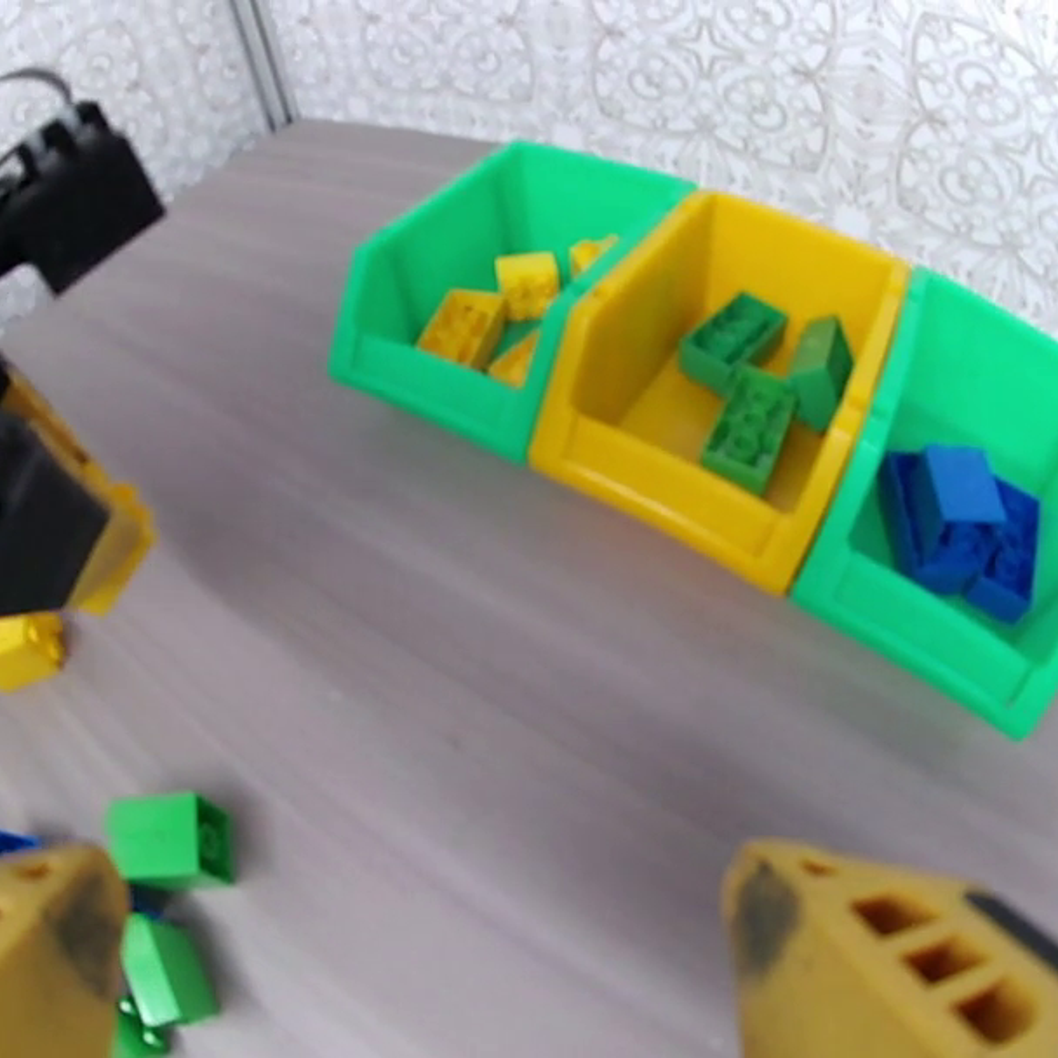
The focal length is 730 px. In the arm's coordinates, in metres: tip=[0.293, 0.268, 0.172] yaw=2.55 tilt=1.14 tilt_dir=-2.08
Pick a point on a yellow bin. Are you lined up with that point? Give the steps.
Yellow bin: at (615, 347)
Spot straight below the gripper: (530, 960)
Gap right in the picture ≈ 0.059 m
Gap up in the picture ≈ 0.230 m
Picture right, in the arm's axes = (cos(yaw), sin(yaw)) = (cos(2.55), sin(2.55)) = (-0.830, 0.558)
Picture up, in the arm's axes = (-sin(yaw), cos(yaw)) = (-0.558, -0.830)
Move = gap right × picture right + gap up × picture up = 0.059 × (-0.830, 0.558) + 0.230 × (-0.558, -0.830) = (-0.177, -0.158) m
Goal = tip + move = (0.293, 0.268) + (-0.177, -0.158) = (0.116, 0.110) m
Length of the move = √((-0.177)² + (-0.158)²) = 0.237 m
Lined up (within 0.02 m)? 0.237 ≥ 0.02, so no
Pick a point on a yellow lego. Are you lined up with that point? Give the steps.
Yellow lego: at (528, 277)
Spot straight below the gripper: (530, 960)
Gap right in the picture ≈ 0.029 m
Gap up in the picture ≈ 0.322 m
Picture right, in the arm's axes = (cos(yaw), sin(yaw)) = (cos(2.55), sin(2.55)) = (-0.830, 0.558)
Picture up, in the arm's axes = (-sin(yaw), cos(yaw)) = (-0.558, -0.830)
Move = gap right × picture right + gap up × picture up = 0.029 × (-0.830, 0.558) + 0.322 × (-0.558, -0.830) = (-0.204, -0.251) m
Goal = tip + move = (0.293, 0.268) + (-0.204, -0.251) = (0.089, 0.017) m
Length of the move = √((-0.204)² + (-0.251)²) = 0.323 m
Lined up (within 0.02 m)? 0.323 ≥ 0.02, so no
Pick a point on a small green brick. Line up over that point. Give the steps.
Small green brick: at (822, 361)
Spot straight below the gripper: (530, 960)
Gap right in the picture ≈ 0.157 m
Gap up in the picture ≈ 0.220 m
Picture right, in the arm's axes = (cos(yaw), sin(yaw)) = (cos(2.55), sin(2.55)) = (-0.830, 0.558)
Picture up, in the arm's axes = (-sin(yaw), cos(yaw)) = (-0.558, -0.830)
Move = gap right × picture right + gap up × picture up = 0.157 × (-0.830, 0.558) + 0.220 × (-0.558, -0.830) = (-0.253, -0.095) m
Goal = tip + move = (0.293, 0.268) + (-0.253, -0.095) = (0.040, 0.173) m
Length of the move = √((-0.253)² + (-0.095)²) = 0.270 m
Already lined up (within 0.02 m)? 0.270 ≥ 0.02, so no
